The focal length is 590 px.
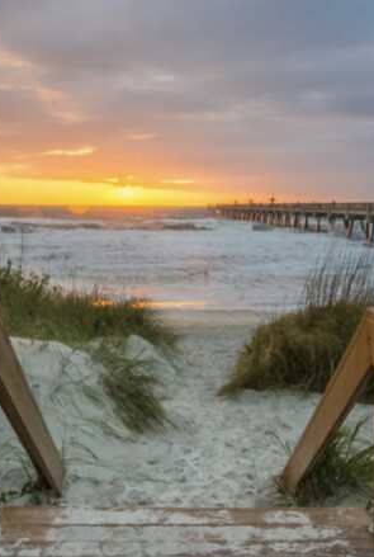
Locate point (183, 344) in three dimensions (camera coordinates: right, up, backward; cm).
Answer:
(-5, -84, -791)

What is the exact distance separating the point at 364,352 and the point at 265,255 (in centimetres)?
2138

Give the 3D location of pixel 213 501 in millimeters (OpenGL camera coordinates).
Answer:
(162, -1332, -3749)

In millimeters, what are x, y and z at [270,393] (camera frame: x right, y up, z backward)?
(790, -1067, -5716)

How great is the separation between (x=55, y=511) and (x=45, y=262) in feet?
61.6

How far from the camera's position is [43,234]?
32884 mm

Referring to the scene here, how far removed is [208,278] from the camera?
17105 mm

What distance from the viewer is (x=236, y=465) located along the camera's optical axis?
4.27 m

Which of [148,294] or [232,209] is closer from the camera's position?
[148,294]

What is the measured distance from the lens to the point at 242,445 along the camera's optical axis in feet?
15.2

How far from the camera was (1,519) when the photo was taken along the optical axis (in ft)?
9.22

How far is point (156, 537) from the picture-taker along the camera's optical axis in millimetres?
2699

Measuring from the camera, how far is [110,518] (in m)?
2.86

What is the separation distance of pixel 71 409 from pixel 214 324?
17.0ft

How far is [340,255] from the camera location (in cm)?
2306

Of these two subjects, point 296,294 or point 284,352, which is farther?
point 296,294

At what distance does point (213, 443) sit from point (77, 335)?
2.44m

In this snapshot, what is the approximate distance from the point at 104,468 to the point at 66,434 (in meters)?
0.44

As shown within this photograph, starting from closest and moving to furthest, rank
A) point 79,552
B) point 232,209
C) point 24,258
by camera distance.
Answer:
1. point 79,552
2. point 24,258
3. point 232,209

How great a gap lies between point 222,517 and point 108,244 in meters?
24.8

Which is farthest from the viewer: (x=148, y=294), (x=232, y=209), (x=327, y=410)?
(x=232, y=209)

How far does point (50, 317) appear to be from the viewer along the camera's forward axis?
714cm

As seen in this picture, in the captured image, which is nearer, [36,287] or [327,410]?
[327,410]
